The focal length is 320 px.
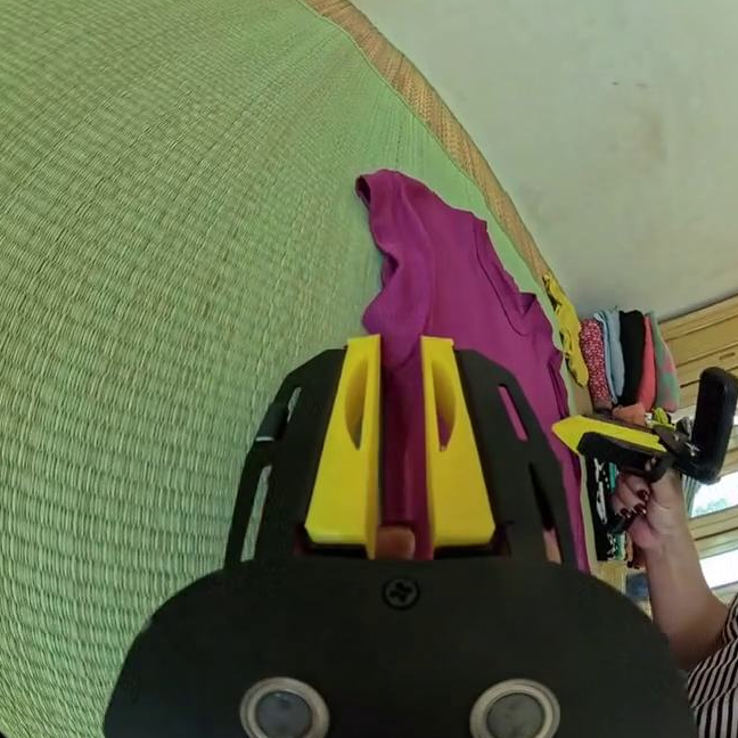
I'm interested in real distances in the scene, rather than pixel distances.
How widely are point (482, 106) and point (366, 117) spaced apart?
1.812 feet

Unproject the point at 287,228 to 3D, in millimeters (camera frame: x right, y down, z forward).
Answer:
(-56, -93, 200)

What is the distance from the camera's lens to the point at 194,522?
4.72 inches

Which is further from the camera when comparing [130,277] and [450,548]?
[130,277]

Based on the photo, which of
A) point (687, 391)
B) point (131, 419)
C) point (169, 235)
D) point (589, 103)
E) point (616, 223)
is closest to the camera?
point (131, 419)

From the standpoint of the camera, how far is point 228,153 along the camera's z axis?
0.172m

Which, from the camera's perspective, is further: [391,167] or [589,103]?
[589,103]

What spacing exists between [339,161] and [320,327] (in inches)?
6.91

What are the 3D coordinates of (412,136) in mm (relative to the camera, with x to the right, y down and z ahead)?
(61, -359, 412)

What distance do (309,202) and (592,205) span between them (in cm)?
110.2

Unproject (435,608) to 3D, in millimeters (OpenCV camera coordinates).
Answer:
(11, 42, 46)

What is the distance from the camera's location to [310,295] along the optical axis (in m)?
0.205

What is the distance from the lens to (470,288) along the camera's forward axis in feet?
1.254

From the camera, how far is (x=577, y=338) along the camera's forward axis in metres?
1.131

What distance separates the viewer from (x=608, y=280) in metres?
1.164

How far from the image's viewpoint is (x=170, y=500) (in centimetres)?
11.5

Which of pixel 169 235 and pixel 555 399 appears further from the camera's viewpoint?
pixel 555 399

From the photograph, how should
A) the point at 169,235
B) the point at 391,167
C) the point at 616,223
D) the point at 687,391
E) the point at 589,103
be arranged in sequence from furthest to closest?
the point at 687,391
the point at 616,223
the point at 589,103
the point at 391,167
the point at 169,235

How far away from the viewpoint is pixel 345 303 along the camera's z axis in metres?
0.228

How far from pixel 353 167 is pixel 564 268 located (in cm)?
121.5

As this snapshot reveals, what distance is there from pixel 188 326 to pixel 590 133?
1064mm

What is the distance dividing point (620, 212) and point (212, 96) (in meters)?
1.264

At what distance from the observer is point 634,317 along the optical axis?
3.540 ft
